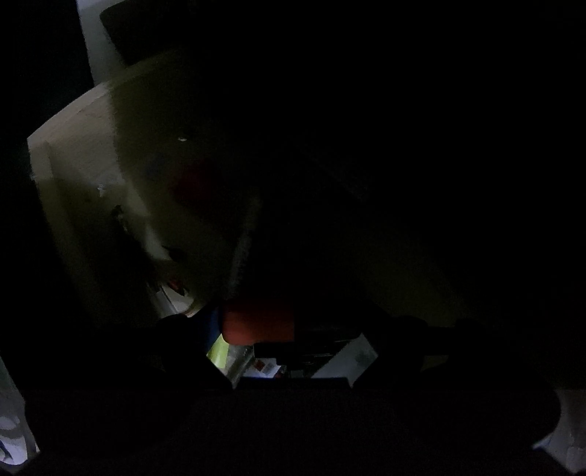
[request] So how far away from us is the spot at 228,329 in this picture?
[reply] Its depth is about 119 mm.
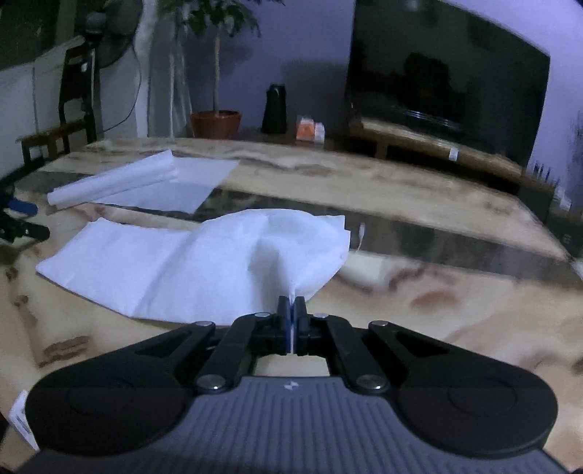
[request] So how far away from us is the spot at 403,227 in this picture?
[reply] Its depth is about 314 mm.
